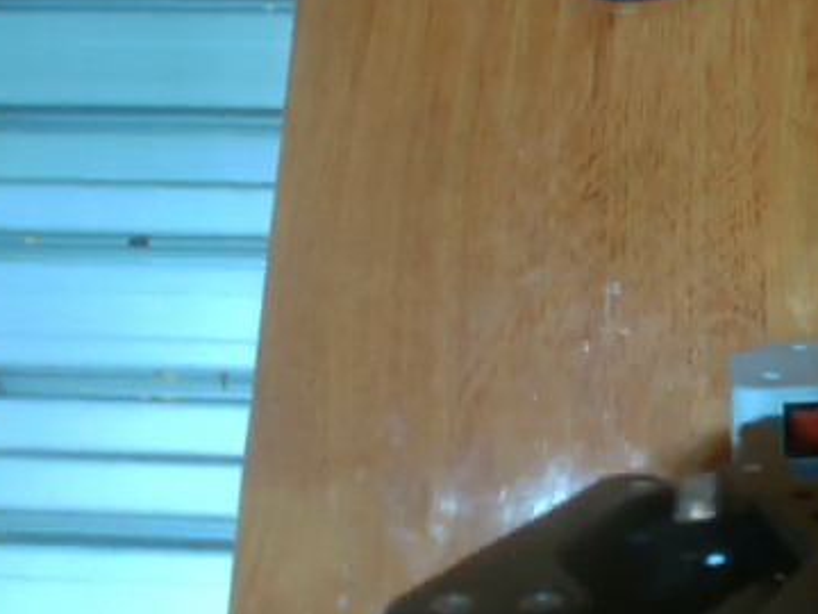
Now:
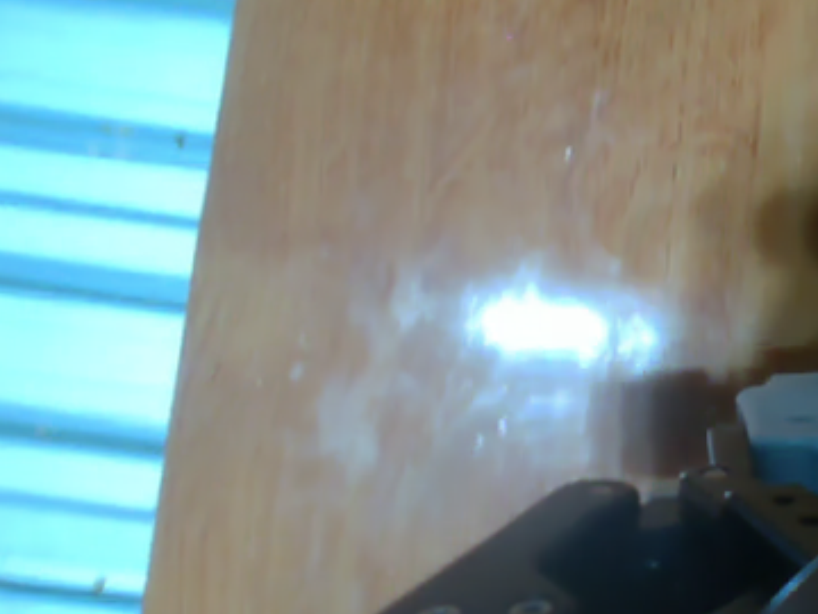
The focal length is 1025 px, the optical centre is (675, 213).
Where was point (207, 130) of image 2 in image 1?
[248, 368]
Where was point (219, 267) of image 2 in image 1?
[263, 505]
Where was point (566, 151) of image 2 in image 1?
[584, 346]
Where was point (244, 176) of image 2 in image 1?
[282, 406]
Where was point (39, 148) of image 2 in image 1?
[90, 402]
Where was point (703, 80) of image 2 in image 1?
[708, 262]
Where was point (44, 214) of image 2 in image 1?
[96, 466]
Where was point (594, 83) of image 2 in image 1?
[604, 277]
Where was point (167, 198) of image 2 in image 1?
[213, 438]
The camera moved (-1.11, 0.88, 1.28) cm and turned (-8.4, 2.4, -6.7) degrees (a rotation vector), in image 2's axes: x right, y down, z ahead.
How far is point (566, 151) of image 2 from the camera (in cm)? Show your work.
Match in image 1: (584, 346)
Lens distortion: small
Corrected for the turn = (584, 346) rotated by (8.4, -2.4, 6.7) degrees = (535, 182)
Disparity in x = 535 - 566 = -31 px
Pixels from centre = 535 - 675 = -140 px
Depth = (focal length * move right - pixels from centre * move ahead) / disparity = (1025 * (-1.11) - (-140) * 1.28) / (-31) = (-1137.75 - (-179.2)) / (-31) = -958.55 / (-31) = 30.9 cm
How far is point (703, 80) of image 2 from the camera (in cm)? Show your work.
Match in image 1: (708, 262)
Lens distortion: small
Corrected for the turn = (708, 262) rotated by (8.4, -2.4, 6.7) degrees = (668, 113)
Disparity in x = 668 - 703 = -35 px
Pixels from centre = 668 - 675 = -7 px
Depth = (focal length * move right - pixels from centre * move ahead) / disparity = (1025 * (-1.11) - (-7) * 1.28) / (-35) = (-1137.75 - (-8.96)) / (-35) = -1128.79 / (-35) = 32.3 cm
